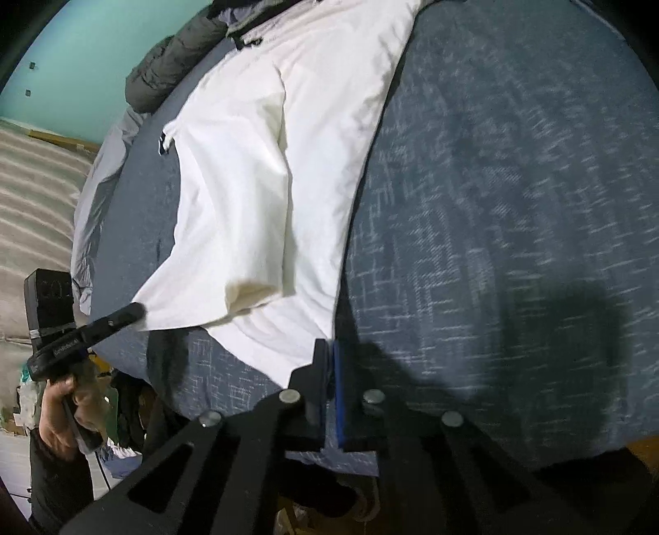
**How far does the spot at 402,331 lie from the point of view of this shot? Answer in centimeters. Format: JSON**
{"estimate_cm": 14.0}

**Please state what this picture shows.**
The picture shows a white garment lying on a dark, patterned fabric surface, with black gripper jaws in the foreground and a hand holding a black device at the left.

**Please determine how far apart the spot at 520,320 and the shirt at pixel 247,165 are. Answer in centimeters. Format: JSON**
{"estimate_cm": 24.0}

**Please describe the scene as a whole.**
A white garment is spread over a dark blue-grey surface with a pattern of fine, light lines, and black gripper jaws reach in from the bottom edge. At the left, a hand holds a black device whose tip is at the edge of the garment. Behind them are grey fabric items, a pale turquoise wall and a light, pleated fabric resembling a curtain.

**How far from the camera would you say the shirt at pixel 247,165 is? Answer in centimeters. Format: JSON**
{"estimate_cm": 20.9}

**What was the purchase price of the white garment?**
The photo cannot show its price.

